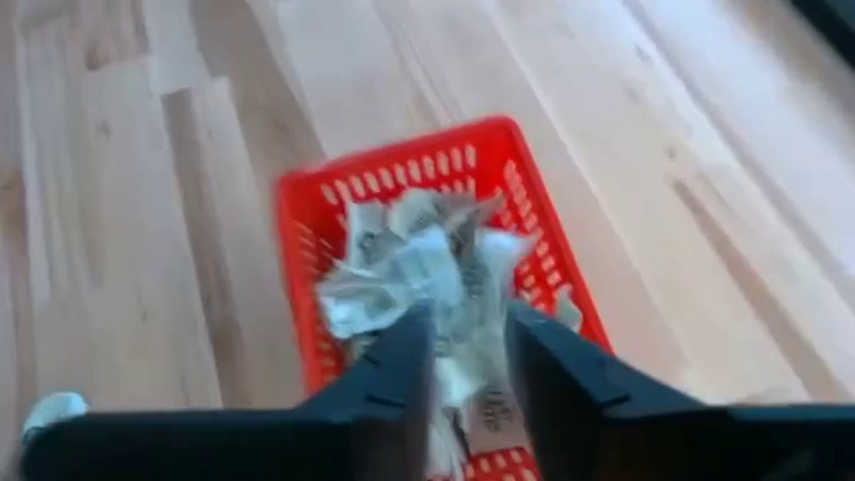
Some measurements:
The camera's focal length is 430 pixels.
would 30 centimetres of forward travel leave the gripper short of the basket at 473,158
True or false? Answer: false
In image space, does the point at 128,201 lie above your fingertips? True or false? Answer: true
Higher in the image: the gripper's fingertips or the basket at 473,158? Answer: the basket at 473,158
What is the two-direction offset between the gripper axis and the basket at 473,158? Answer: right: 0.8 centimetres, then up: 2.0 centimetres
